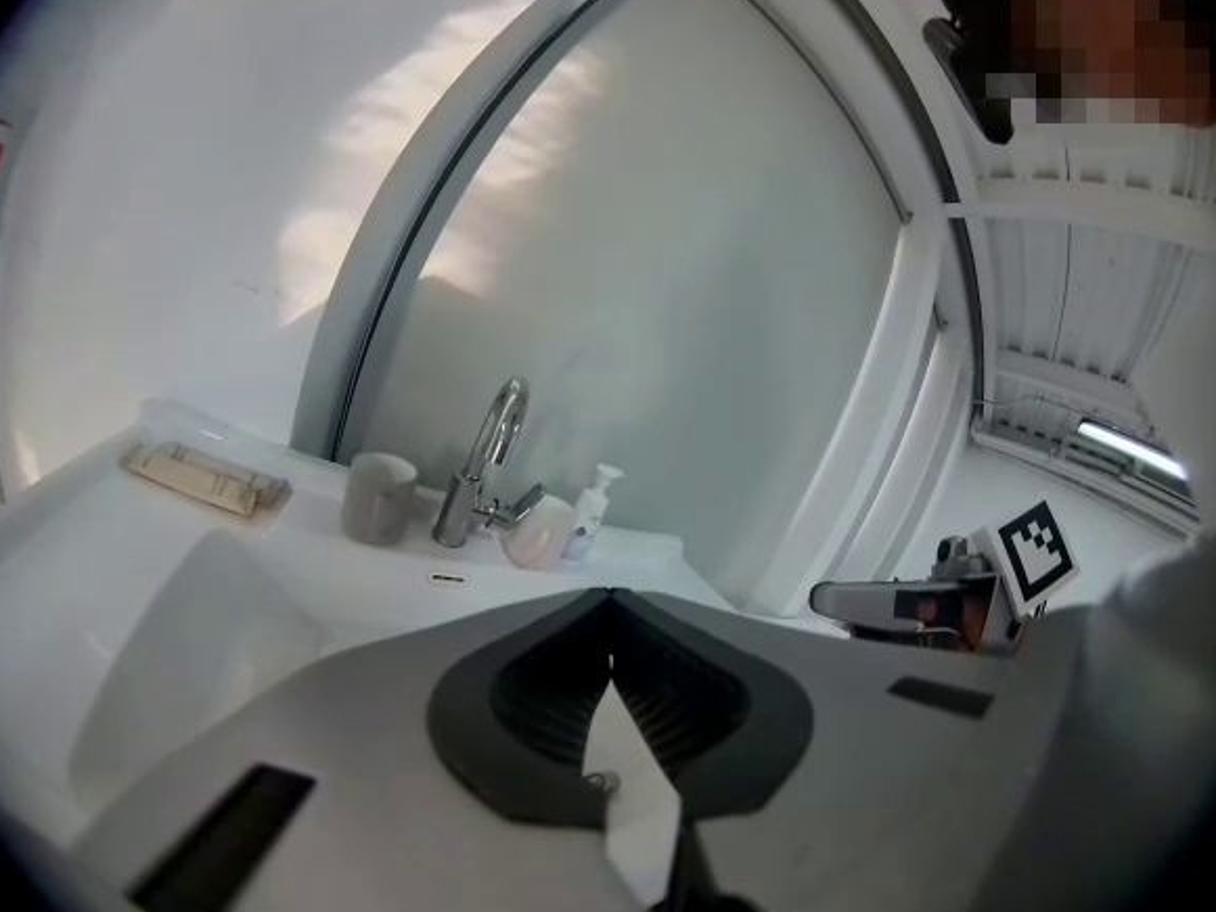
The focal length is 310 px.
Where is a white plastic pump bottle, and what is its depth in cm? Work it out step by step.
Location: (593, 511)
Opposite edges: (569, 557), (608, 467)
Size in pixels = sqrt((608 - 569)^2 + (557 - 467)^2) = 98 px
Actual size ≈ 16.5 cm
Depth = focal length * actual size / size in pixels = 310 * 16.5 / 98 = 52.2 cm
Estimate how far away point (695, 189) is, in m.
0.608
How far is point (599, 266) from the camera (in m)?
0.584
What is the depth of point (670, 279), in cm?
65.3
